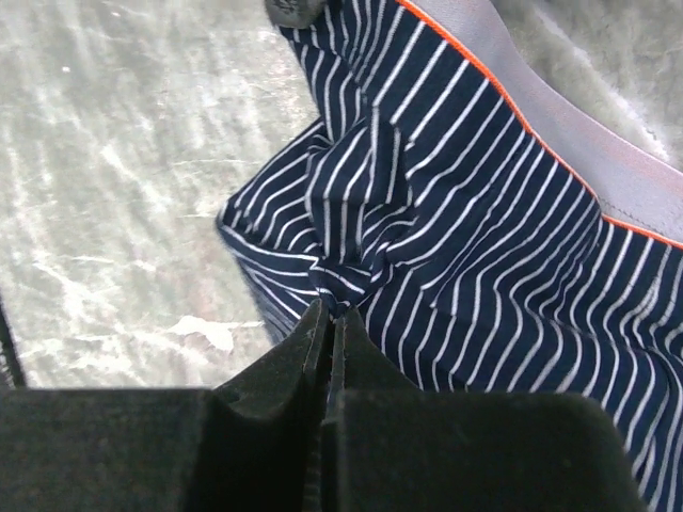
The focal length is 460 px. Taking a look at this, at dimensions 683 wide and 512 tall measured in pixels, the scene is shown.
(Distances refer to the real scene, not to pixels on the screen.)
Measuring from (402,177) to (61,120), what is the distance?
16.5 centimetres

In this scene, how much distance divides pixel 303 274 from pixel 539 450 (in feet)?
0.459

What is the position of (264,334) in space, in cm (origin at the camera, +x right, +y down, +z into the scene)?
(-3.5, 3.5, 20.8)

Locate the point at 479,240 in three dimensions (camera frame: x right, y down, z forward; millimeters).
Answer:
(47, -5, 155)

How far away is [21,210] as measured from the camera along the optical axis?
0.232 metres

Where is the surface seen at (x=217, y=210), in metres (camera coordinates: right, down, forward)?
(-0.054, -0.020, 0.201)

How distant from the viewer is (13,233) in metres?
0.237

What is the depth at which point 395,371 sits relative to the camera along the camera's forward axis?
0.089 meters

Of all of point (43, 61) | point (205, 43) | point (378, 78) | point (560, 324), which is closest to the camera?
point (378, 78)

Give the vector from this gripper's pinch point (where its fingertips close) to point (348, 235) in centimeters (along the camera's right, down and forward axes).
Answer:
(0.5, -2.5, 1.1)

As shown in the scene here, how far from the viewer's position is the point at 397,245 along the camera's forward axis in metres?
0.156

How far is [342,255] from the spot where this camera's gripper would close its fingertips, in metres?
0.023

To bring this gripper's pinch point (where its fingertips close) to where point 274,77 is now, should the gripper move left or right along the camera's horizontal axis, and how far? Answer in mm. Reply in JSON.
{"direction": "left", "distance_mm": 24}

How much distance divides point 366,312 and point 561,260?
0.071m

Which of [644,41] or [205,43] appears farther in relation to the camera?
[205,43]

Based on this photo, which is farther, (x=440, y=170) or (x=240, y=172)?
(x=240, y=172)

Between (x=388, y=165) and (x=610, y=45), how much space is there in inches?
3.23

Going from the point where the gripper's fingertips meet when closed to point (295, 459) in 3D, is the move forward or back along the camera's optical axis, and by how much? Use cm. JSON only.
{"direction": "back", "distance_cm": 9.3}

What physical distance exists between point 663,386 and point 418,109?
12.5cm

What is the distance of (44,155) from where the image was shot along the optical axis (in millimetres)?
220

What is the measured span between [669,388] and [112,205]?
9.33 inches

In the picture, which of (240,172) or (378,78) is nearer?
(378,78)

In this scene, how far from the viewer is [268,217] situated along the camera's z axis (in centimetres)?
17.6

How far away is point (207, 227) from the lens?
20.4 centimetres

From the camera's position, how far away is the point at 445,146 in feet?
0.471

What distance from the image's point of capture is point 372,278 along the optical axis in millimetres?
160

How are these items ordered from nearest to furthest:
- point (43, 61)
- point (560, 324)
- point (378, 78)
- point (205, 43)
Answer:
point (378, 78)
point (560, 324)
point (205, 43)
point (43, 61)
